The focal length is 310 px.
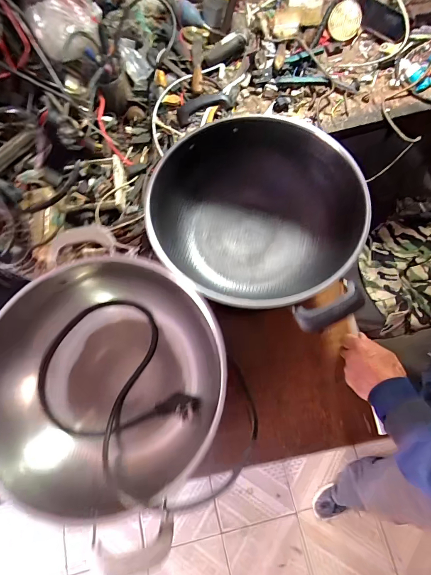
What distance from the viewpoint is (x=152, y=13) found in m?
0.97

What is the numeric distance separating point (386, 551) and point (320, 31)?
1809 millimetres

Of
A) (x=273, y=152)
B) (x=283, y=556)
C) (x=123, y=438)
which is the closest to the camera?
(x=123, y=438)

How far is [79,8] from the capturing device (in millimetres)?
748

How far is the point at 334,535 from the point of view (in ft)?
4.06

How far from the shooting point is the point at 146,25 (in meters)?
1.01

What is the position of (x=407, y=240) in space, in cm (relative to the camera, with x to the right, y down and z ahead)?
(67.1, -16.5, 109.8)

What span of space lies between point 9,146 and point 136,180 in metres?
0.29

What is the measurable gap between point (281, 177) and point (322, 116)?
0.30 m

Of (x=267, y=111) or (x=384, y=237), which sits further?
(x=384, y=237)

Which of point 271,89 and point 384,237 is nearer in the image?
point 271,89

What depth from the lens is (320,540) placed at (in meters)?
1.23

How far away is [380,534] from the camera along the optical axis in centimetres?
125.0

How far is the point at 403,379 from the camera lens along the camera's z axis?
19.37 inches

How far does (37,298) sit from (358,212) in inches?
21.76

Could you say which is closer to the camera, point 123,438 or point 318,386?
point 123,438

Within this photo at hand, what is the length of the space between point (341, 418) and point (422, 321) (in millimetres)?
633

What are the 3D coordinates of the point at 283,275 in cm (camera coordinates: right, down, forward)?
(12.4, -2.2, 57.6)

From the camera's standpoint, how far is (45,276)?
1.497 feet

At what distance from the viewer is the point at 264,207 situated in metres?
0.64

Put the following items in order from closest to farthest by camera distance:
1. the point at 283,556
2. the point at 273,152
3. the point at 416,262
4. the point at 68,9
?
the point at 273,152 → the point at 68,9 → the point at 416,262 → the point at 283,556

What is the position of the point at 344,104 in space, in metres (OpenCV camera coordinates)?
(0.326, -0.464, 0.797)

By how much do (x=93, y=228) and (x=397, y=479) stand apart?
0.99m
